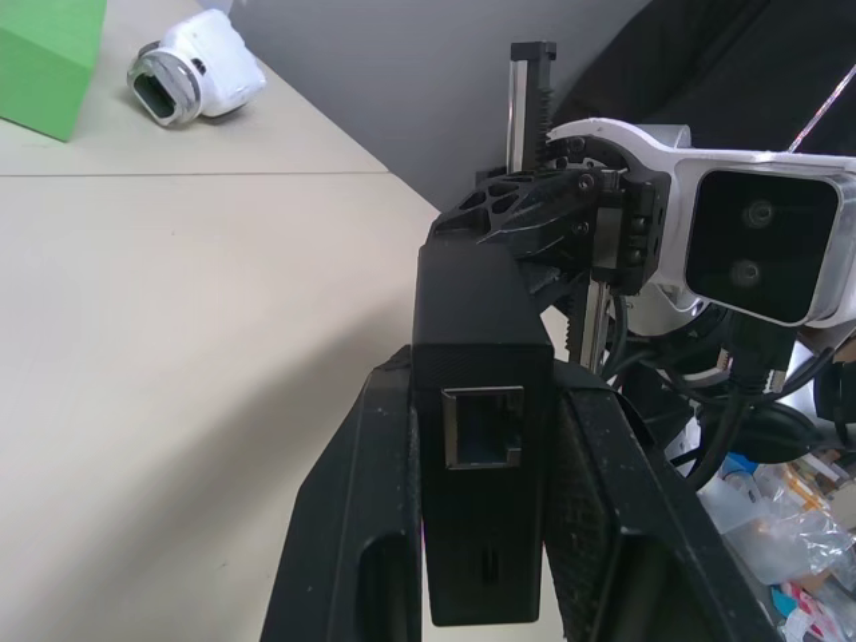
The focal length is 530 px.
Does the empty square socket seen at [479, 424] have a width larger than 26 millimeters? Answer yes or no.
no
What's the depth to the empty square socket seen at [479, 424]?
roughly 7.4 centimeters
